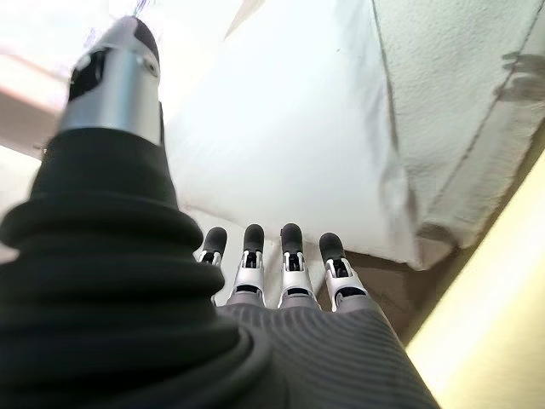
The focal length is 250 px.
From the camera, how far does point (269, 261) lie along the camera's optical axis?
56.9 centimetres

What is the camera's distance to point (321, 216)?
45.0 centimetres

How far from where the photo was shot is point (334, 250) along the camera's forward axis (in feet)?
0.569

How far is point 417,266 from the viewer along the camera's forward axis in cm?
43.2

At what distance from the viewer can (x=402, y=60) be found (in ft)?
1.354

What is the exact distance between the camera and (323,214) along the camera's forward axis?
0.446 meters

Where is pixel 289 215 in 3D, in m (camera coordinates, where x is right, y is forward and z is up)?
(0.074, 0.487, -0.014)

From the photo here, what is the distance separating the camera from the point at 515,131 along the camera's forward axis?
363 millimetres

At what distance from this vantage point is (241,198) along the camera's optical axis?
0.566 m

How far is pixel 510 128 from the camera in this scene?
36.4 centimetres
